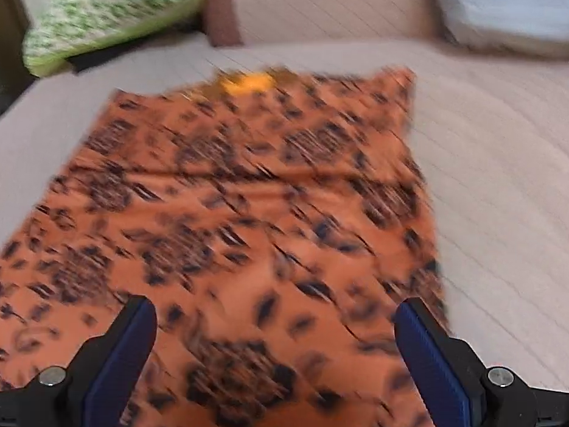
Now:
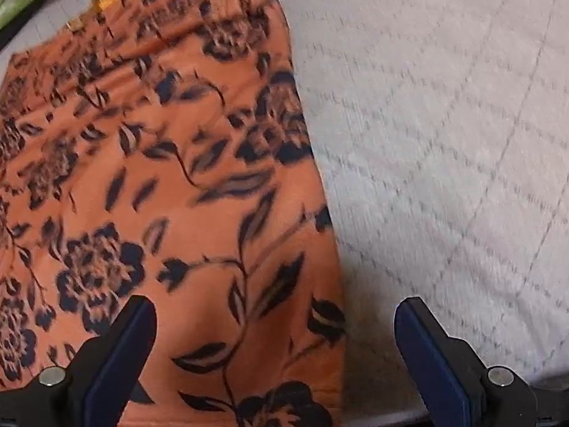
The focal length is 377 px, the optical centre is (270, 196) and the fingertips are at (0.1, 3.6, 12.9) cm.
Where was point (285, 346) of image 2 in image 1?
out of view
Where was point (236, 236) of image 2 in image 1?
[388, 386]
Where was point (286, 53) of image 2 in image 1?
[433, 241]
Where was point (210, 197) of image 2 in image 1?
[369, 350]
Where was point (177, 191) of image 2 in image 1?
[335, 335]
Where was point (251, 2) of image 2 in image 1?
[403, 174]
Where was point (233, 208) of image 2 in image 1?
[388, 364]
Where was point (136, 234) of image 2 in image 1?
[291, 360]
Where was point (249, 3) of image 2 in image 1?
[401, 175]
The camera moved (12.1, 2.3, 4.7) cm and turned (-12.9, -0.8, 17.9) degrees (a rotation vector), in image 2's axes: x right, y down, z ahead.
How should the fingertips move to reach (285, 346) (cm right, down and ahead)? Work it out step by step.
Same point in image 1: out of view, so can't triangulate
Depth by eye ≈ 15.9 cm
Right of the camera ≈ 0.6 cm
Down from the camera ≈ 6.7 cm
From the fingertips = (right, down, depth) - fingertips = (0.6, 6.7, 15.9) - (0.1, 3.6, 12.9) = (0.5, 3.1, 3.0) cm
Is that point where the fingertips would close? no
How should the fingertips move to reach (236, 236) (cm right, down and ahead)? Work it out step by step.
Same point in image 1: (388, 386)
Lens distortion: too large to triangulate
Depth by eye ≈ 18.3 cm
Right of the camera = (x - centre x) × depth / focal length = (236 - 270) × 18.3 / 377 = -1.7 cm
Down from the camera = (y - centre y) × depth / focal length = (236 - 196) × 18.3 / 377 = 1.9 cm
From the fingertips = (right, down, depth) - fingertips = (-1.7, 1.9, 18.3) - (0.1, 3.6, 12.9) = (-1.8, -1.7, 5.4) cm
Is that point where the fingertips would close? no
